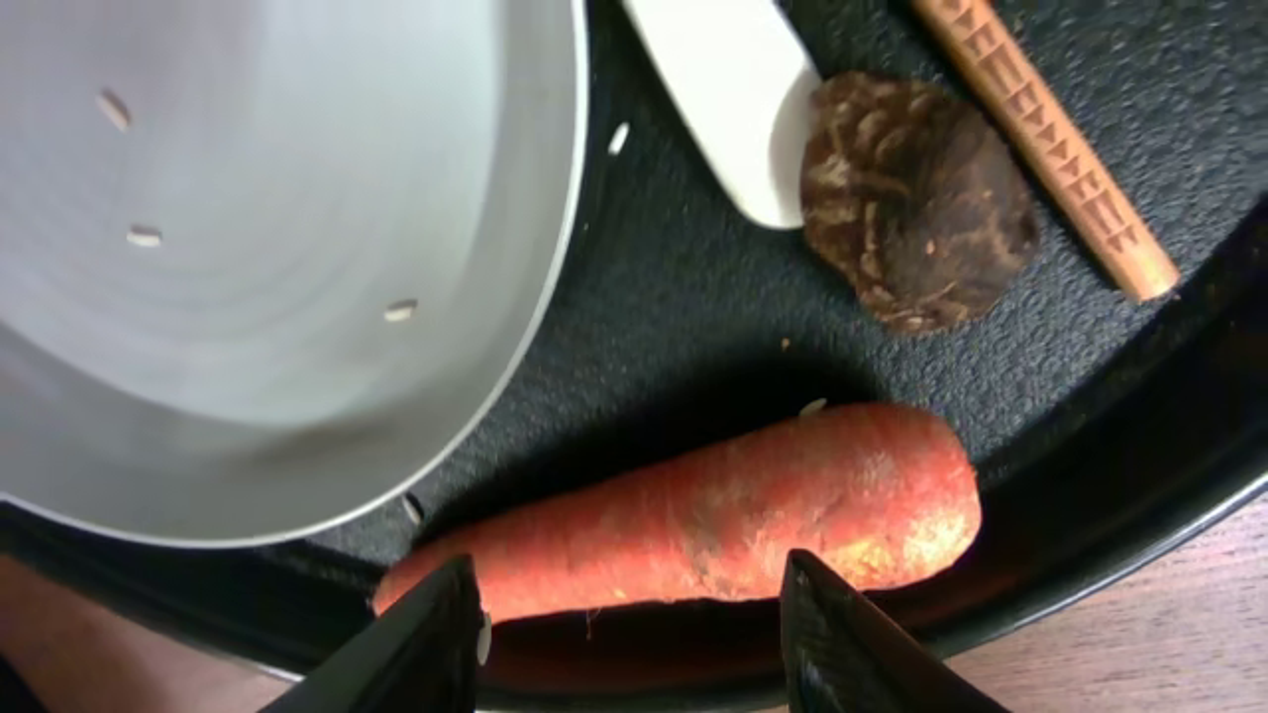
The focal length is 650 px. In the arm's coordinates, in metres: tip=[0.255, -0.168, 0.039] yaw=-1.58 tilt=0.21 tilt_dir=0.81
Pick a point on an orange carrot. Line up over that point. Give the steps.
Orange carrot: at (694, 515)
Going straight down, the gripper lands at: (652, 497)
Error right in the picture ~ 0.008 m
Error up in the picture ~ 0.000 m
Picture right, in the arm's axes = (cos(yaw), sin(yaw)) = (cos(-1.58), sin(-1.58)) = (-0.009, -1.000)
Picture up, in the arm's axes = (-sin(yaw), cos(yaw)) = (1.000, -0.009)
Move = error right * picture right + error up * picture up = 0.008 * (-0.009, -1.000) + 0.000 * (1.000, -0.009) = (0.000, -0.008) m
New position = tip + move = (0.255, -0.168) + (0.000, -0.008) = (0.255, -0.176) m
Distance to move = sqrt(0.000**2 + (-0.008)**2) = 0.008 m
Lined up before the move (within 0.02 m)? 0.008 < 0.02, so yes
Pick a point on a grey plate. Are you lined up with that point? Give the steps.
Grey plate: at (258, 258)
Going straight down, the gripper lands at: (652, 497)
Error right in the picture ~ -0.086 m
Error up in the picture ~ 0.039 m
Picture right, in the arm's axes = (cos(yaw), sin(yaw)) = (cos(-1.58), sin(-1.58)) = (-0.009, -1.000)
Picture up, in the arm's axes = (-sin(yaw), cos(yaw)) = (1.000, -0.009)
Move = error right * picture right + error up * picture up = -0.086 * (-0.009, -1.000) + 0.039 * (1.000, -0.009) = (0.040, 0.086) m
New position = tip + move = (0.255, -0.168) + (0.040, 0.086) = (0.295, -0.082) m
Distance to move = sqrt(0.040**2 + 0.086**2) = 0.095 m
Lined up (within 0.02 m)? 0.095 >= 0.02, so no
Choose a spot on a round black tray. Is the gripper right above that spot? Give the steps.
Round black tray: at (694, 317)
Going straight down, the gripper lands at: (652, 497)
Error right in the picture ~ 0.005 m
Error up in the picture ~ 0.031 m
Picture right, in the arm's axes = (cos(yaw), sin(yaw)) = (cos(-1.58), sin(-1.58)) = (-0.009, -1.000)
Picture up, in the arm's axes = (-sin(yaw), cos(yaw)) = (1.000, -0.009)
Move = error right * picture right + error up * picture up = 0.005 * (-0.009, -1.000) + 0.031 * (1.000, -0.009) = (0.031, -0.005) m
New position = tip + move = (0.255, -0.168) + (0.031, -0.005) = (0.286, -0.173) m
Distance to move = sqrt(0.031**2 + (-0.005)**2) = 0.031 m
Lined up (within 0.02 m)? 0.031 >= 0.02, so no
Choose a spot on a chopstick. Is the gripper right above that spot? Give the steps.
Chopstick: at (1041, 139)
Going straight down, the gripper lands at: (652, 497)
Error right in the picture ~ 0.060 m
Error up in the picture ~ 0.065 m
Picture right, in the arm's axes = (cos(yaw), sin(yaw)) = (cos(-1.58), sin(-1.58)) = (-0.009, -1.000)
Picture up, in the arm's axes = (-sin(yaw), cos(yaw)) = (1.000, -0.009)
Move = error right * picture right + error up * picture up = 0.060 * (-0.009, -1.000) + 0.065 * (1.000, -0.009) = (0.064, -0.061) m
New position = tip + move = (0.255, -0.168) + (0.064, -0.061) = (0.319, -0.229) m
Distance to move = sqrt(0.064**2 + (-0.061)**2) = 0.088 m
Lined up (within 0.02 m)? 0.088 >= 0.02, so no
